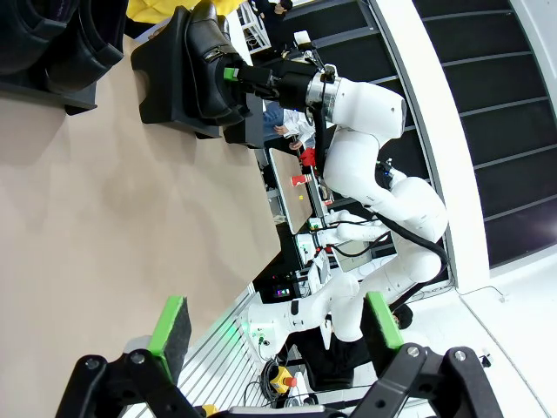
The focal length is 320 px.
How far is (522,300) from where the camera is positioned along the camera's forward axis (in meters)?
3.046

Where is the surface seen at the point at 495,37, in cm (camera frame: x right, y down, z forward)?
(324.8, -263.4, 335.3)

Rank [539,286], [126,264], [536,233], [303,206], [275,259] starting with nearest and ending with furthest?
[126,264]
[275,259]
[303,206]
[539,286]
[536,233]

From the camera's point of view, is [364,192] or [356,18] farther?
[356,18]

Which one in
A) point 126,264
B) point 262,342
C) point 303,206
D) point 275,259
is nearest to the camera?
point 126,264

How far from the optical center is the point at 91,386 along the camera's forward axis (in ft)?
0.258

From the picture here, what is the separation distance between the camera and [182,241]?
56.5 cm

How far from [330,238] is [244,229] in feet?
4.713

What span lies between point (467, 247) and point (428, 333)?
4.824 ft

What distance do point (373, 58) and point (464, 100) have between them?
146.7 cm

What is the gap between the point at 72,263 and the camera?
1.023 feet

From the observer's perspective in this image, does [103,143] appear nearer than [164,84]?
Yes

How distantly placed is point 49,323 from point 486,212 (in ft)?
16.105

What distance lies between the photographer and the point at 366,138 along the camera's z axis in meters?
0.536

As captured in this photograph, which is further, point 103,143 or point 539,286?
point 539,286

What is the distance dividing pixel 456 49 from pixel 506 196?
7.409ft

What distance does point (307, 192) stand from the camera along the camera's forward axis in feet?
10.668

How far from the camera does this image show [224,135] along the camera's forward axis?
0.931 metres

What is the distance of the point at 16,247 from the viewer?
23.9 centimetres

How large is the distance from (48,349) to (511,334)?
3862mm

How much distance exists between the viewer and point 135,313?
1.292ft

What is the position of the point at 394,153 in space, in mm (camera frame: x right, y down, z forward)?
(1698, -873, 4316)

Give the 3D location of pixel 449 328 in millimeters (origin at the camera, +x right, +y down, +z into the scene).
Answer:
(2097, 1400, 3283)
